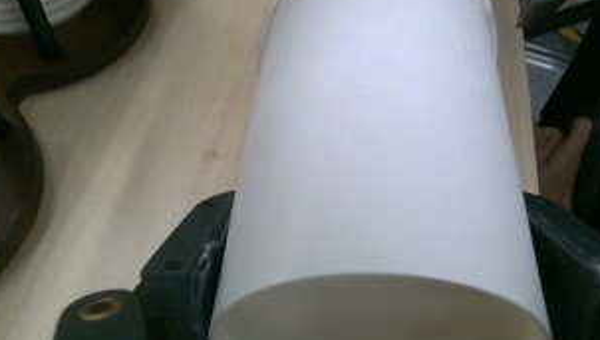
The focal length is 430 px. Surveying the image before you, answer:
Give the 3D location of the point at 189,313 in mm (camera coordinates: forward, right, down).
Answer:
(66, -17, 22)

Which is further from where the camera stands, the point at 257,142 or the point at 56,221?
the point at 56,221

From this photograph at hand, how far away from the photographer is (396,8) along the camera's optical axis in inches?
3.17

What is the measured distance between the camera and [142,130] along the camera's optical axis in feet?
0.59

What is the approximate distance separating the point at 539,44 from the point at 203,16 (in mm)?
1369

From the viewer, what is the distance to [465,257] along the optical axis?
55 millimetres

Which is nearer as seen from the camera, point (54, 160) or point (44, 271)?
point (44, 271)

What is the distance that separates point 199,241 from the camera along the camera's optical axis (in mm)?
75

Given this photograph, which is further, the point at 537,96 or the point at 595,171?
the point at 537,96

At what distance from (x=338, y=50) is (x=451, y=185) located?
0.105 ft

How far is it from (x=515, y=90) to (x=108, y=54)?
20.5 centimetres

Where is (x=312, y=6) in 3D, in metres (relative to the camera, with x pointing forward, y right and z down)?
(0.088, 0.003, -0.032)

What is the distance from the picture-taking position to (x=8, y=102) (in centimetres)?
16.3

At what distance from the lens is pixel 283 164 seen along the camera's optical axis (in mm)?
69

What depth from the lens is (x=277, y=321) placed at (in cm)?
6.6

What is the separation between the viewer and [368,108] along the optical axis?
6.8 cm
